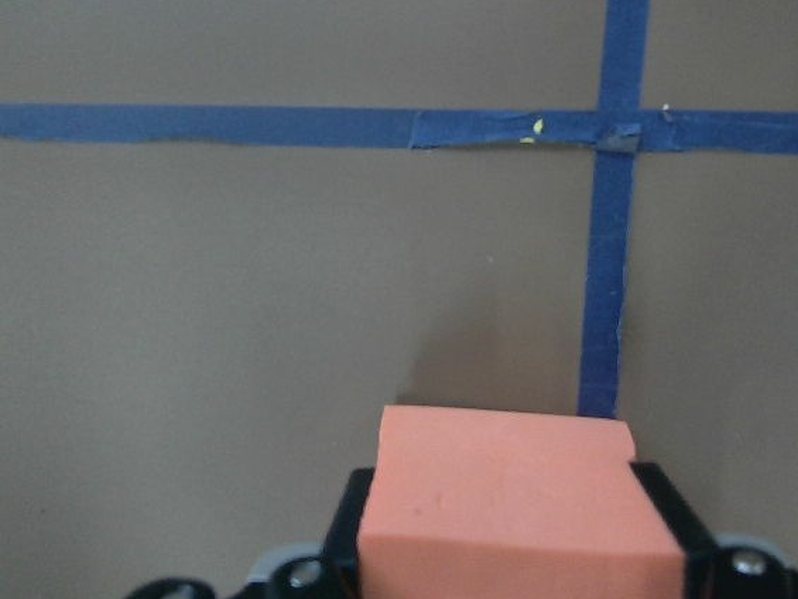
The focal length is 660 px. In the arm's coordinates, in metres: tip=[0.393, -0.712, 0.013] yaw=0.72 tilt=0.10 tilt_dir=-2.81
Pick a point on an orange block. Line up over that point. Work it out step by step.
Orange block: pixel (495, 505)
Spot straight below the gripper: (503, 499)
Offset right in the picture ≈ -0.001 m
Offset up in the picture ≈ 0.012 m
Picture right, in the arm's axes = (cos(yaw), sin(yaw)) = (cos(0.72), sin(0.72)) = (0.752, 0.659)
Picture up, in the arm's axes = (-sin(yaw), cos(yaw)) = (-0.659, 0.752)
Move = offset right · picture right + offset up · picture up = -0.001 · (0.752, 0.659) + 0.012 · (-0.659, 0.752) = (-0.009, 0.008) m
New position = tip + move = (0.393, -0.712) + (-0.009, 0.008) = (0.384, -0.704) m
Length of the move = √((-0.009)² + 0.008²) = 0.012 m
Lined up before moving (within 0.02 m)? 0.012 < 0.02, so yes
